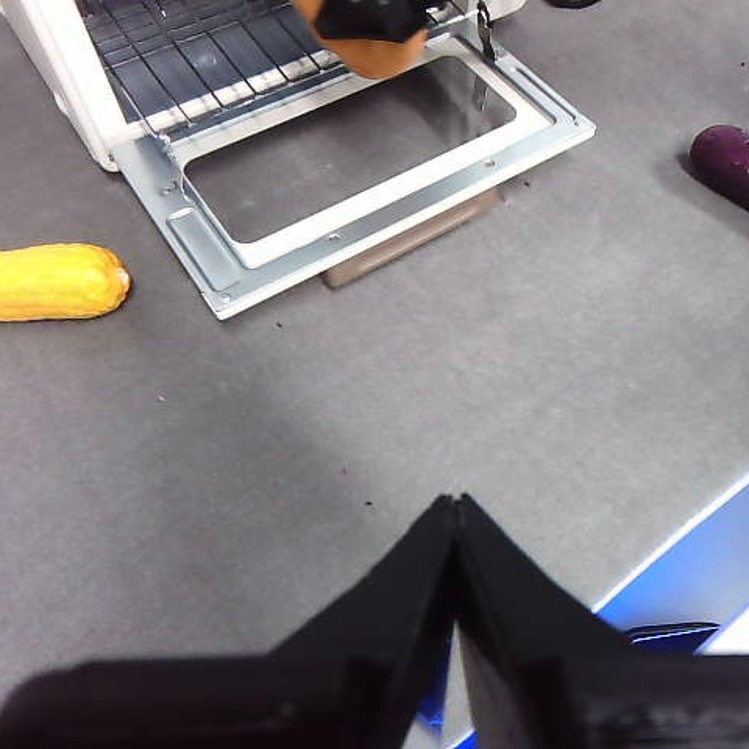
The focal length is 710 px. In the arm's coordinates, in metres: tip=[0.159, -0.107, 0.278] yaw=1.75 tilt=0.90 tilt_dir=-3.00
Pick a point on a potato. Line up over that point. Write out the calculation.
Potato: pixel (383, 58)
Going straight down, the gripper lands at: (432, 715)
Offset right in the image: about -0.036 m
Offset up in the image: about 0.328 m
Image right, in the arm's axes = (cos(yaw), sin(yaw)) = (cos(1.75), sin(1.75)) = (-0.178, 0.984)
Image up, in the arm's axes = (-sin(yaw), cos(yaw)) = (-0.984, -0.178)
Move = offset right * image right + offset up * image up = -0.036 * (-0.178, 0.984) + 0.328 * (-0.984, -0.178) = (-0.316, -0.094) m
Target = tip + move = (0.159, -0.107) + (-0.316, -0.094) = (-0.157, -0.201) m
Distance to move = sqrt((-0.316)^2 + (-0.094)^2) = 0.330 m
Lined up before moving (within 0.02 m)? 0.330 >= 0.02, so no
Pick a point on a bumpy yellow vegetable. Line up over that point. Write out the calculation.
Bumpy yellow vegetable: pixel (35, 281)
Going straight down, the gripper lands at: (432, 715)
Offset right in the image: about -0.239 m
Offset up in the image: about 0.225 m
Image right, in the arm's axes = (cos(yaw), sin(yaw)) = (cos(1.75), sin(1.75)) = (-0.178, 0.984)
Image up, in the arm's axes = (-sin(yaw), cos(yaw)) = (-0.984, -0.178)
Move = offset right * image right + offset up * image up = -0.239 * (-0.178, 0.984) + 0.225 * (-0.984, -0.178) = (-0.179, -0.275) m
Target = tip + move = (0.159, -0.107) + (-0.179, -0.275) = (-0.020, -0.382) m
Distance to move = sqrt((-0.179)^2 + (-0.275)^2) = 0.328 m
Lined up before moving (within 0.02 m)? 0.328 >= 0.02, so no
